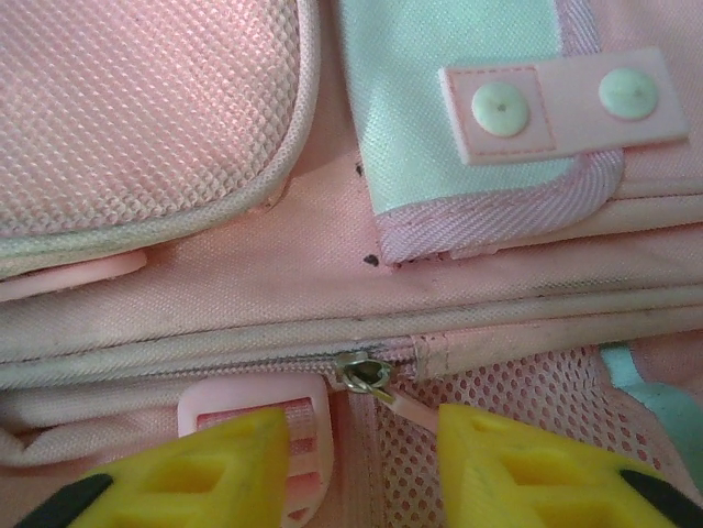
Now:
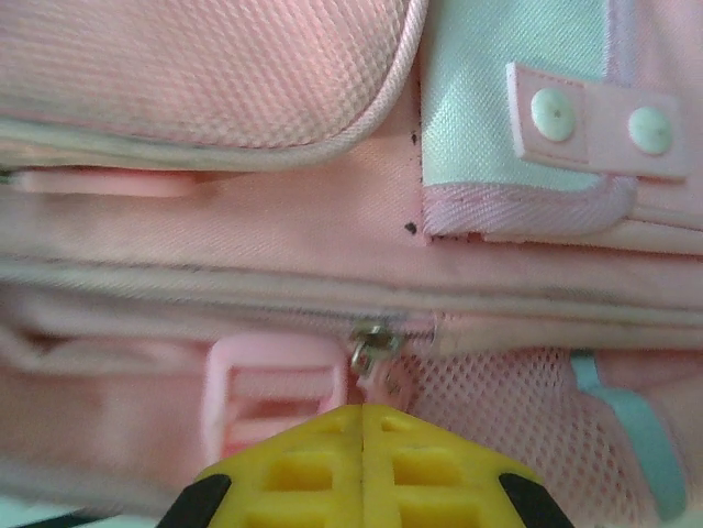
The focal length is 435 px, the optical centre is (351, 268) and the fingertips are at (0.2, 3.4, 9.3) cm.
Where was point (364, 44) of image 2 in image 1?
[261, 88]
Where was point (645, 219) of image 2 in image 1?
[637, 195]
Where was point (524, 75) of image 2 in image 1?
[459, 77]
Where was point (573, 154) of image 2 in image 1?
[535, 144]
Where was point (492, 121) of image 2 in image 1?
[428, 134]
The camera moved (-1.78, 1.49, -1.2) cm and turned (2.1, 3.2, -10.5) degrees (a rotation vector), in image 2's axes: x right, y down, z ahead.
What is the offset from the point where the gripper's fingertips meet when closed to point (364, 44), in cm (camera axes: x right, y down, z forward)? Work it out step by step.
Same point in image 1: (261, 88)
Lens distortion: small
Without the rotation = (261, 88) rotated by (-2.1, -3.2, 10.5) degrees = (270, 89)
Parallax in x = 270 - 364 = -94 px
Pixels from centre = 270 - 351 = -81 px
Depth = (focal length * move right - pixels from centre * move ahead) / parallax = (435 * (-1.78) - (-81) * (-1.2)) / (-94) = (-774.3 - 97.2) / (-94) = -871.5 / (-94) = 9.3 cm
Right of the camera = (x - centre x) * depth / focal length = (364 - 351) * 9.3 / 435 = 0.3 cm
Down from the camera = (y - centre y) * depth / focal length = (44 - 268) * 9.3 / 435 = -4.8 cm
Offset = (right, down, depth) - fingertips = (0.3, -4.8, 9.3) - (0.2, 3.4, 9.3) = (0.1, -8.2, 0.0) cm
If I closed now, would that point be between the fingertips? no
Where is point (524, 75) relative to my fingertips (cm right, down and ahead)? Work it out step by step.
Same point in image 1: (459, 77)
Lens distortion: small
Without the rotation = (459, 77) rotated by (-2.1, -3.2, 10.5) degrees = (463, 118)
Parallax in x = 463 - 524 = -61 px
Pixels from centre = 463 - 351 = 112 px
Depth = (focal length * move right - pixels from centre * move ahead) / parallax = (435 * (-1.78) - 112 * (-1.2)) / (-61) = (-774.3 - (-134.4)) / (-61) = -639.9 / (-61) = 10.5 cm
Right of the camera = (x - centre x) * depth / focal length = (524 - 351) * 10.5 / 435 = 4.2 cm
Down from the camera = (y - centre y) * depth / focal length = (75 - 268) * 10.5 / 435 = -4.7 cm
Offset = (right, down, depth) - fingertips = (4.2, -4.7, 10.5) - (0.2, 3.4, 9.3) = (4.0, -8.1, 1.2) cm
If I closed now, would that point be between the fingertips? no
